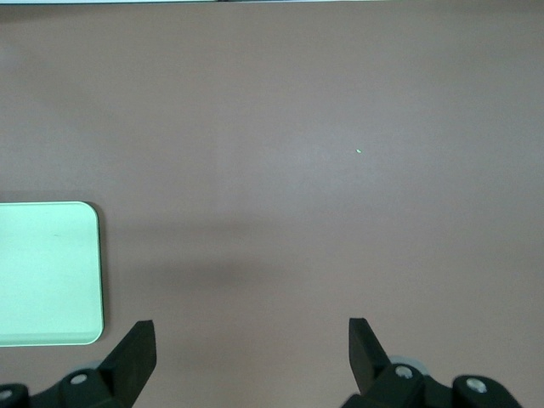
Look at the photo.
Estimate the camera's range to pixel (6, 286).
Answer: Approximately 60.5cm.
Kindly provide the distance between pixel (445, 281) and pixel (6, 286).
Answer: Approximately 81.3cm.
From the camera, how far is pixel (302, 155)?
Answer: Approximately 58.8cm.
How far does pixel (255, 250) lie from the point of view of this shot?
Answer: Approximately 60.1cm.
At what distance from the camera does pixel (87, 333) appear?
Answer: Approximately 60.9cm.
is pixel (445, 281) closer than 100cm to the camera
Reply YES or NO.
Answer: YES.
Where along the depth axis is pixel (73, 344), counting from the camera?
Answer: Approximately 61.1cm.
